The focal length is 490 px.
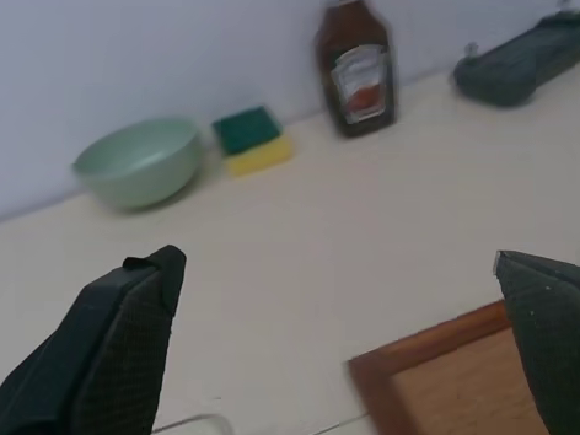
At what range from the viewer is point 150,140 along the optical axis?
21.72 inches

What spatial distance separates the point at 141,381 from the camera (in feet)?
0.26

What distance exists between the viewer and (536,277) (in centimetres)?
8.6

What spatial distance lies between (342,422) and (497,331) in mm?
94

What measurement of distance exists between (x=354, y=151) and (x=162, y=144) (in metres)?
0.22

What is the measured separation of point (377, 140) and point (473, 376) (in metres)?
0.31

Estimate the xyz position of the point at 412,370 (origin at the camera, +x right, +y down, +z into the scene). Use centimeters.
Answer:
(6.4, 8.0, 24.8)

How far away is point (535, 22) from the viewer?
0.60 metres

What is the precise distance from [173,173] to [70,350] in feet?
1.39

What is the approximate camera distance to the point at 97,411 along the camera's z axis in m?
0.07

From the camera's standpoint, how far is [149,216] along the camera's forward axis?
1.605 ft

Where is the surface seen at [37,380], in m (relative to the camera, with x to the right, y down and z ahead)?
(-0.032, 0.021, 0.062)

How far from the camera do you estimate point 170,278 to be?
9.6 centimetres

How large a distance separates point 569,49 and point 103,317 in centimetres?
56.5

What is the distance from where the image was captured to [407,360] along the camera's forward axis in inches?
9.96

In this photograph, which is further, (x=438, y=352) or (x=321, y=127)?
(x=321, y=127)

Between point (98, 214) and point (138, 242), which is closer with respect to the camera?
point (138, 242)

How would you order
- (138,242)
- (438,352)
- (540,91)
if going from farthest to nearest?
(540,91)
(138,242)
(438,352)

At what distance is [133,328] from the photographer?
0.250ft

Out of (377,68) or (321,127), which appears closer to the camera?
(377,68)

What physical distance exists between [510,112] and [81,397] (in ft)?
1.65

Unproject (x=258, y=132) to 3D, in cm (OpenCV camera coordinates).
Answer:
(-3.3, -9.1, 52.5)

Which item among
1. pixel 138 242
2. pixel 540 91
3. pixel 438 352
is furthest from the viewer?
pixel 540 91
